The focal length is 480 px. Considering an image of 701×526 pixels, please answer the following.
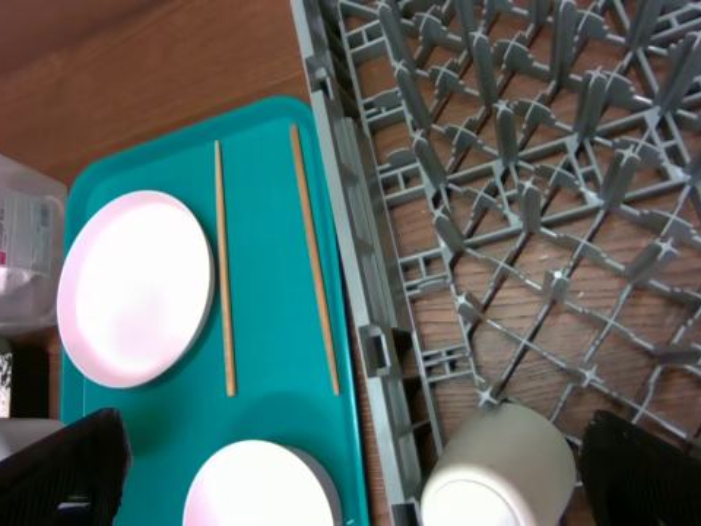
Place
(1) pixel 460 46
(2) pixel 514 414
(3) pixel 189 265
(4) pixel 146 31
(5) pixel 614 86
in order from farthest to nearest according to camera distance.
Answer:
(4) pixel 146 31 > (3) pixel 189 265 > (1) pixel 460 46 > (5) pixel 614 86 > (2) pixel 514 414

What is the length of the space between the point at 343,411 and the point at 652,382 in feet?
0.69

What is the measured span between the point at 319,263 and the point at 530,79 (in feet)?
0.72

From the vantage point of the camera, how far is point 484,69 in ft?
1.03

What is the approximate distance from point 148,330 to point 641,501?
44.1 cm

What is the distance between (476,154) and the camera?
14.18 inches

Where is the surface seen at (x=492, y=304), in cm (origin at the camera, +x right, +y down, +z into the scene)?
(10.3, 3.0, 34.1)

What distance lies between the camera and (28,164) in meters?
0.57

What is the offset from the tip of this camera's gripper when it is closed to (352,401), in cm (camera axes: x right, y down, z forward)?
(0.2, 6.9, 25.9)

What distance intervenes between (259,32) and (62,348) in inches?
14.92

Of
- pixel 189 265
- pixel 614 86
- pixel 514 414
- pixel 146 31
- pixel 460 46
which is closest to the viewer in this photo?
pixel 514 414

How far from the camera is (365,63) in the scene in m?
0.42

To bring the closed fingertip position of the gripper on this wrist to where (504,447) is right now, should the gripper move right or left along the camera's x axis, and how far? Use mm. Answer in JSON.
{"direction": "right", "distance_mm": 79}

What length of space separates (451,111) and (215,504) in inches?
13.74

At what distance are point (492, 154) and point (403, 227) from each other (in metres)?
0.09

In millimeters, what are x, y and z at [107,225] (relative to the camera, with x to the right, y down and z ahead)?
(-244, -37, 475)

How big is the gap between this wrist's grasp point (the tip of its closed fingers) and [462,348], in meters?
0.26

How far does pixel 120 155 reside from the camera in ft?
1.61

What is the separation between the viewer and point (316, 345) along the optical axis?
0.39m

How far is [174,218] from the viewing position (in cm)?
45.0

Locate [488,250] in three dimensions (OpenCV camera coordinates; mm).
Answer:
(101, -9, 346)

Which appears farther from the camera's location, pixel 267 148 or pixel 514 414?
pixel 267 148

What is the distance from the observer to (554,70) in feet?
1.09

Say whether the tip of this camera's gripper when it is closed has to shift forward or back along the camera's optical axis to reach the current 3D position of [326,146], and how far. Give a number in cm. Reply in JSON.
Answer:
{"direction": "forward", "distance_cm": 20.7}

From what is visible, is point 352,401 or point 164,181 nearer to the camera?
point 352,401

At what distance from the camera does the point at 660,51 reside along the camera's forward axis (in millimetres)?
320

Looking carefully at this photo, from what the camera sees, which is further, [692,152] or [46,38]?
[46,38]
